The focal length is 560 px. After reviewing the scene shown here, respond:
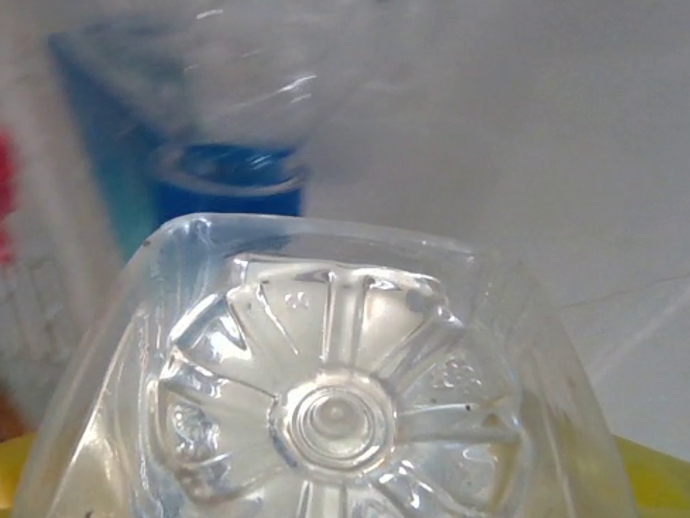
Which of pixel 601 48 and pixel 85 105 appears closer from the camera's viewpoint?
pixel 601 48

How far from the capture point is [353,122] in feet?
0.441

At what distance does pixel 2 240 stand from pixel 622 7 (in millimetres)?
137

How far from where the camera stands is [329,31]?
0.127 meters

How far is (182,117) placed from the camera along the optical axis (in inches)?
5.90

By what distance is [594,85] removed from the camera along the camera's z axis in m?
0.114

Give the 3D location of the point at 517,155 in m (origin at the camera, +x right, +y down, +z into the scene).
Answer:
(0.038, -0.023, 0.125)

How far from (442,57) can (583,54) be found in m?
0.028

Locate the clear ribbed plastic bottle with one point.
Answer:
[336,426]

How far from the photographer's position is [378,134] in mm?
134

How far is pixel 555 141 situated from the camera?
121mm

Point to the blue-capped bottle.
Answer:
(226, 179)

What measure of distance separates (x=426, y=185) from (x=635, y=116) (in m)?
0.045

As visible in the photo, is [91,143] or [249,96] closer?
[249,96]

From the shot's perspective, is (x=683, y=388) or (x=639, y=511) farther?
(x=683, y=388)

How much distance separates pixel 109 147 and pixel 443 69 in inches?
4.02

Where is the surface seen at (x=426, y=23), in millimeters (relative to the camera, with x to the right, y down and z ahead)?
(18, -51, 120)

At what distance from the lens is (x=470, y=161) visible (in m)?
0.129

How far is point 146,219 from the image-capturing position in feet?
0.556
